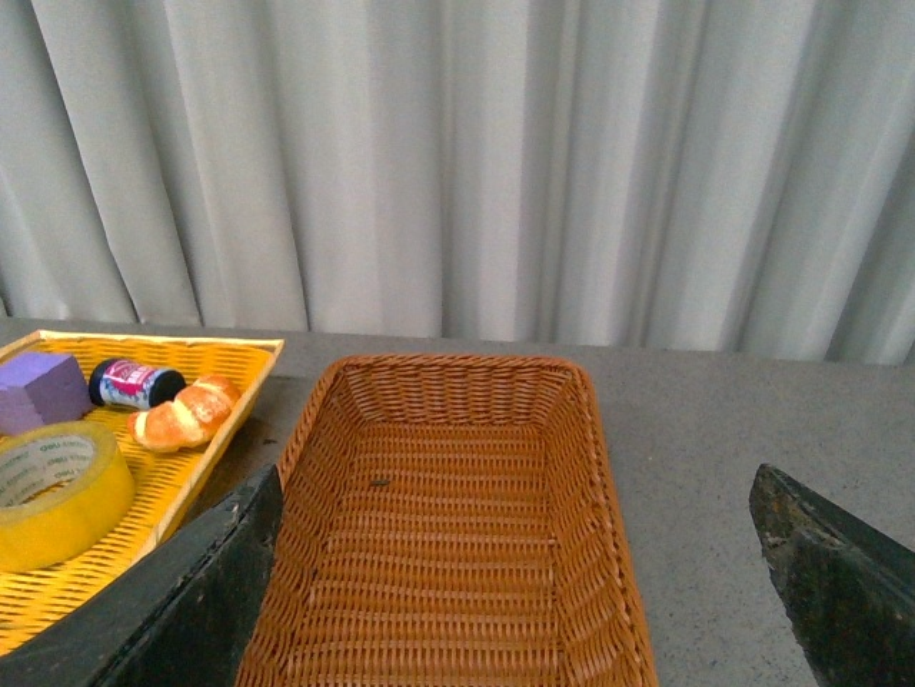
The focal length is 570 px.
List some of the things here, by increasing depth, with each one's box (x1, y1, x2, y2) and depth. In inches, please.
1. brown plastic basket: [237, 355, 658, 687]; 17.4 in
2. yellow tape roll: [0, 421, 134, 572]; 18.9 in
3. yellow plastic basket: [0, 331, 285, 656]; 19.1 in
4. orange croissant: [127, 375, 240, 452]; 19.5 in
5. purple box: [0, 352, 93, 435]; 20.2 in
6. black cylindrical can: [89, 358, 186, 411]; 21.8 in
7. gray curtain: [0, 0, 915, 364]; 24.2 in

